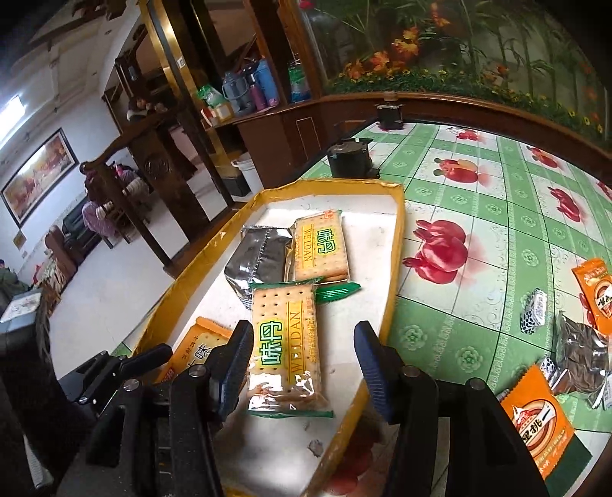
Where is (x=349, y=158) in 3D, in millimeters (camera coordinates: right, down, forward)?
(60, -136, 277)

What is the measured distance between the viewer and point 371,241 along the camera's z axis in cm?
23.1

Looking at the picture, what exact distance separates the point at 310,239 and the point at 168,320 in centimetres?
16.5

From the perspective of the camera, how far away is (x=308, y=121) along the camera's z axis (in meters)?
1.24

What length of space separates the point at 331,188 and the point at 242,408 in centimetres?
23.4

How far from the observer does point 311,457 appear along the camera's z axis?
0.370ft

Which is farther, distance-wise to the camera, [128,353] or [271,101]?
[271,101]

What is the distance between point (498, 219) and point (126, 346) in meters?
0.44

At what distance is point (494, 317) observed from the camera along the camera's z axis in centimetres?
13.9

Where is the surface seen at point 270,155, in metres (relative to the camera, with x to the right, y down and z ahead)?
(-0.222, -0.748, 1.485)

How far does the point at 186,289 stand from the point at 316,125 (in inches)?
54.30

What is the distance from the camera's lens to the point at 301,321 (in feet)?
0.52

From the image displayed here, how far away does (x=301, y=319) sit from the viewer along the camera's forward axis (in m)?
0.16

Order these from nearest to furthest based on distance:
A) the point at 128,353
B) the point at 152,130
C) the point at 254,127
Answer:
the point at 128,353
the point at 152,130
the point at 254,127

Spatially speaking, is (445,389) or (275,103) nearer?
(445,389)

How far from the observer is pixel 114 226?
2.34 meters

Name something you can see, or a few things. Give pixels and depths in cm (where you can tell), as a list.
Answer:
- clear Weidan cracker pack (283,344)
- silver foil pack (256,260): 22.2 cm
- dark foil bag (581,363)
- yellow-rimmed tray (398,229): 17.9 cm
- small black-and-white sweet (534,312)

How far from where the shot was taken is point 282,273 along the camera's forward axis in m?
0.21
